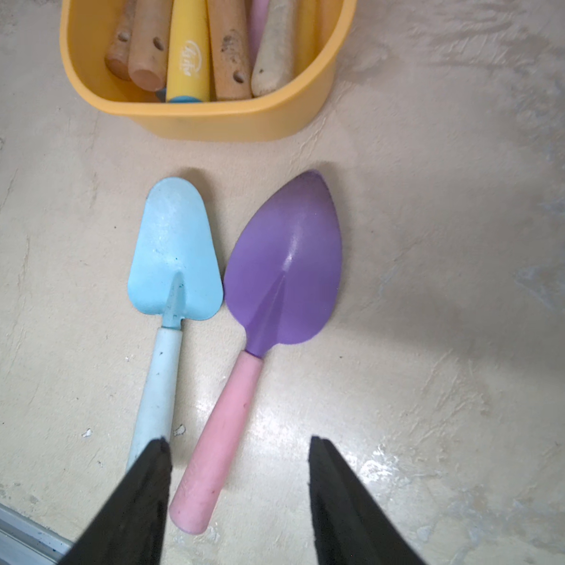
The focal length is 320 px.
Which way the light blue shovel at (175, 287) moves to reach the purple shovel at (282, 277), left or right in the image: right.
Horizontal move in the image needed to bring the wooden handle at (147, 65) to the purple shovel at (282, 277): right.
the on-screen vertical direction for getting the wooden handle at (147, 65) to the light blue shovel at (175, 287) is down
